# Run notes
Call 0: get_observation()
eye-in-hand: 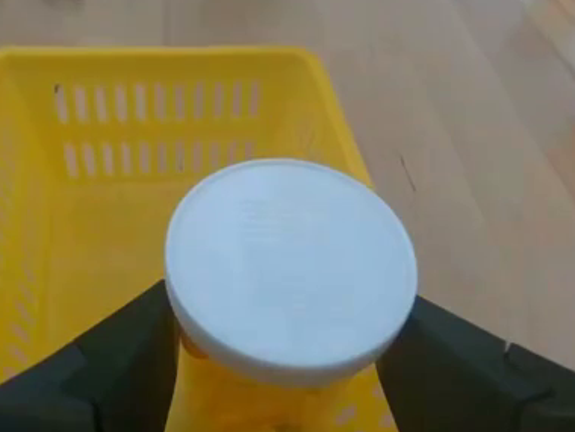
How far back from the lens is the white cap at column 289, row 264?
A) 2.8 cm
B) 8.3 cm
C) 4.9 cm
B)
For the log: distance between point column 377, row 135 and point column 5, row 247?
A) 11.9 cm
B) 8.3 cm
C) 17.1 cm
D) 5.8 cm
C)
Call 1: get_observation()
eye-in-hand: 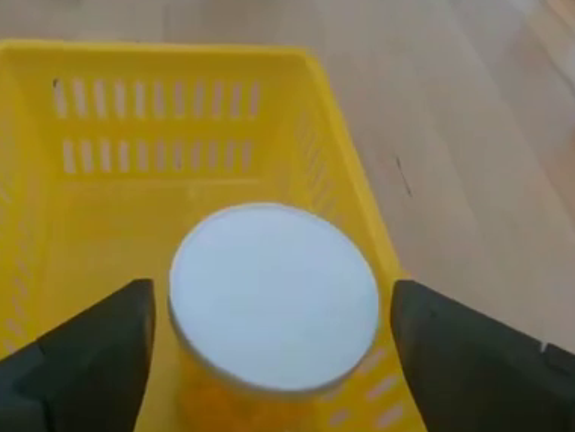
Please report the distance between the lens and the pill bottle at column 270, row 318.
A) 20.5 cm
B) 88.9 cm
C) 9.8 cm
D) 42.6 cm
C)
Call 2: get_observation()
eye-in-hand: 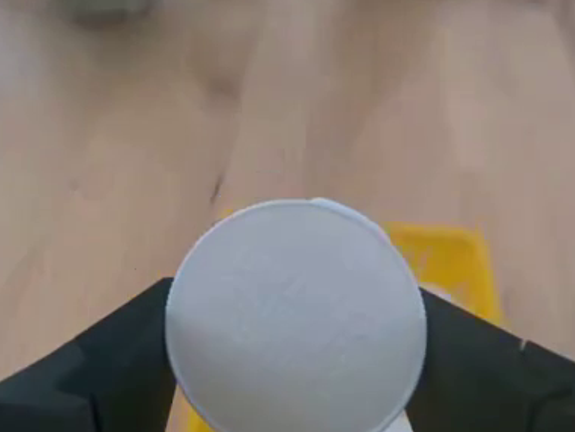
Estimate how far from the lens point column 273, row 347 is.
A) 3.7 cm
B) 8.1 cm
B)
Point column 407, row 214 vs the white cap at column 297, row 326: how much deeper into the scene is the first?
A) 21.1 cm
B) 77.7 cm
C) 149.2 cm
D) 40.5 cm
A)
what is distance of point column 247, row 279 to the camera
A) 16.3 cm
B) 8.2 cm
B)
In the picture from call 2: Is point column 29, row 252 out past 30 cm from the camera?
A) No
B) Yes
A)
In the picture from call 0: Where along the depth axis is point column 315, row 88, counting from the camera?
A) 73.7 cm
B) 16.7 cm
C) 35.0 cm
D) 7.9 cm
B)
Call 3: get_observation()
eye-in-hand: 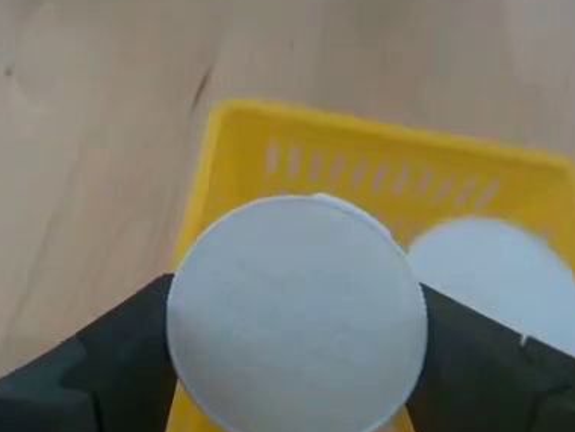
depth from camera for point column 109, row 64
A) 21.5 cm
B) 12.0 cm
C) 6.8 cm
A)
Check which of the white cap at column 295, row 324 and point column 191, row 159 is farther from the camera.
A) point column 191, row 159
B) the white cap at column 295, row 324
A)
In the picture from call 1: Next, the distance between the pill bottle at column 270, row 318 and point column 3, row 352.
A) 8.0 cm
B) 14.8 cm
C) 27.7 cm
A)
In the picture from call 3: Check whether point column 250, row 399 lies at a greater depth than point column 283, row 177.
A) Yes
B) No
B)
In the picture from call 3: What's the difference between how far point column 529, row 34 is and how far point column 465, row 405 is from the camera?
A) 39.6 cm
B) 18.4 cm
B)
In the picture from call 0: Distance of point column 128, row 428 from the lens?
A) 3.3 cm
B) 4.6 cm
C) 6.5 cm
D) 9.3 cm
C)
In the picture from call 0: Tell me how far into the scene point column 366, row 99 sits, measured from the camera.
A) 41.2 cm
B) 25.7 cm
B)
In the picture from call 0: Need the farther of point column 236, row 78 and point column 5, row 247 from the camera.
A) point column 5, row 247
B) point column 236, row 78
B)
